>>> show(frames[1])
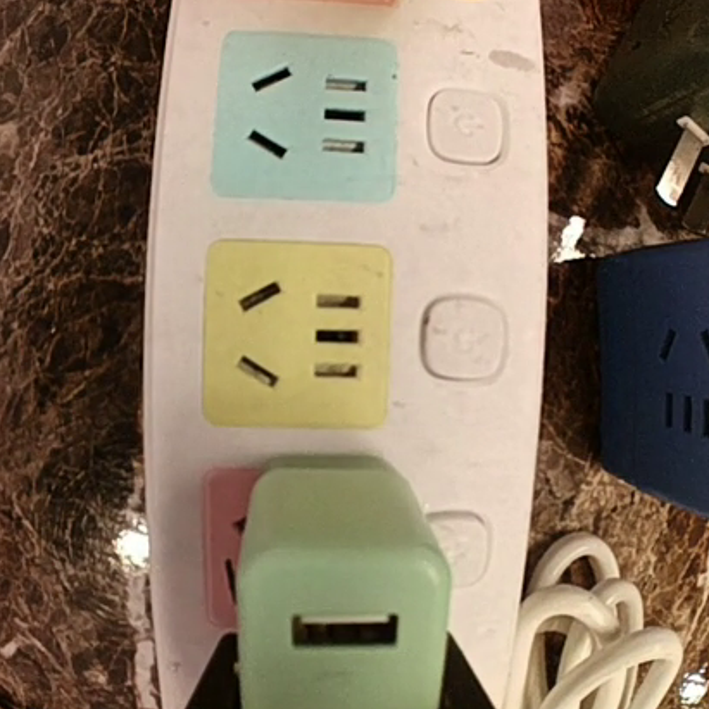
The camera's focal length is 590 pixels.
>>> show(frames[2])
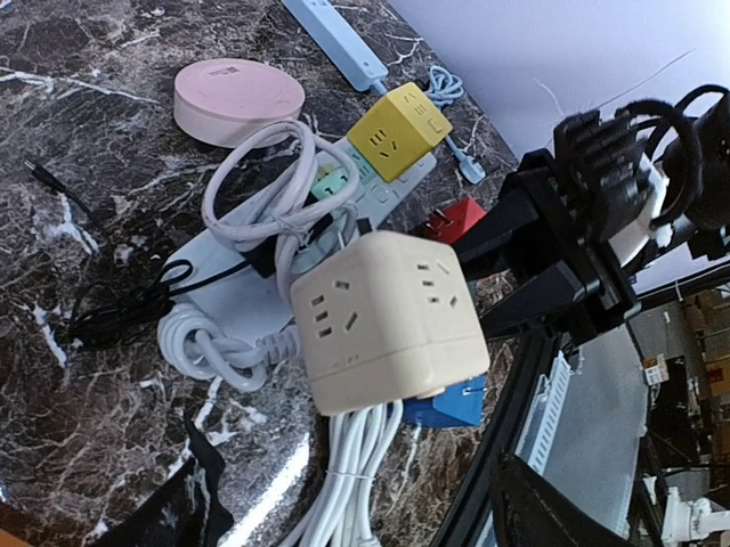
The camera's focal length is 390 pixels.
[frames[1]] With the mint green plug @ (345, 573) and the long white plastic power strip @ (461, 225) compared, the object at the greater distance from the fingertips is the long white plastic power strip.
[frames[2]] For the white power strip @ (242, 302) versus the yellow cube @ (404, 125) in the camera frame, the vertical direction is down.
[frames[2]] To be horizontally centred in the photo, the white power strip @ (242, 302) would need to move right.
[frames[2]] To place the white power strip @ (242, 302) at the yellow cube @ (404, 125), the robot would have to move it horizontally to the right in the image.
